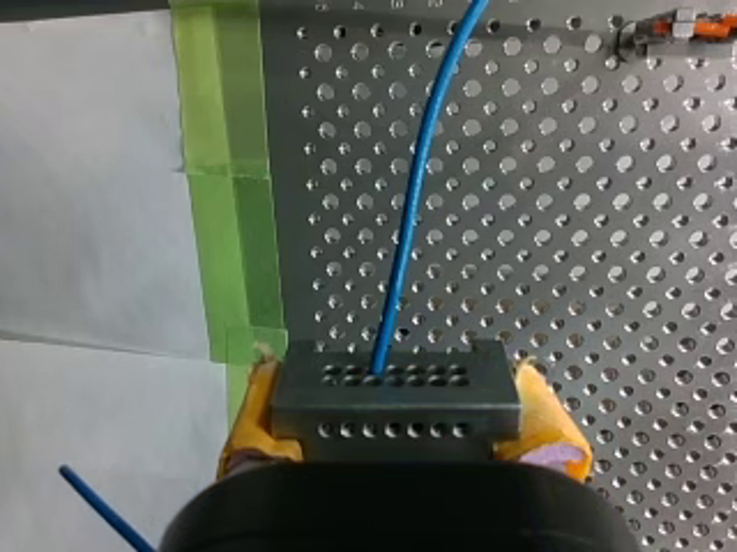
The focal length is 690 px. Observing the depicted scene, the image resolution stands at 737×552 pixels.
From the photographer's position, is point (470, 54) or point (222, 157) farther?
point (222, 157)

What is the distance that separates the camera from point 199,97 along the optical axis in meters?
0.40

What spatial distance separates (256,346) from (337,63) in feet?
0.58

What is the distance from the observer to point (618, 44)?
0.35 m

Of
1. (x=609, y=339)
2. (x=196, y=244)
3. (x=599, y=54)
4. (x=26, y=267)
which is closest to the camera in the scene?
(x=599, y=54)

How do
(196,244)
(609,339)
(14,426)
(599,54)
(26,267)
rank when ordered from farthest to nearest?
(14,426), (26,267), (196,244), (609,339), (599,54)

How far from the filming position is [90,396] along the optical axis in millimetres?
471

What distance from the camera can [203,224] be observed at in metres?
0.42

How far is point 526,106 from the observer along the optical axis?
0.37m

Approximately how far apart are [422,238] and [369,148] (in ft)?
0.19

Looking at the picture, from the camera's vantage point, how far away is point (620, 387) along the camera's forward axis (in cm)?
39.8

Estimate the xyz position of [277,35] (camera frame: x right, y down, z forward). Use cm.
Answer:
(-4.9, -12.9, 37.9)

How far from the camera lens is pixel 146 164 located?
0.41 meters

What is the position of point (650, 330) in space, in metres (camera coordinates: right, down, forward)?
(0.158, 0.030, 0.386)

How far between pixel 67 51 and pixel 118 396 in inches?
8.57

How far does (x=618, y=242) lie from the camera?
1.244ft

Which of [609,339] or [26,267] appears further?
[26,267]

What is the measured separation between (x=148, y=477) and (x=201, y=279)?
0.16 meters

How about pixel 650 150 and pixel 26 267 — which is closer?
pixel 650 150

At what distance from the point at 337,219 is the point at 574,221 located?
13.2 centimetres

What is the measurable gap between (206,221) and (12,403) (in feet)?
0.67

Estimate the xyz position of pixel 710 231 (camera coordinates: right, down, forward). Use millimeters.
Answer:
(181, -24, 366)

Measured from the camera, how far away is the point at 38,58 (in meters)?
0.41
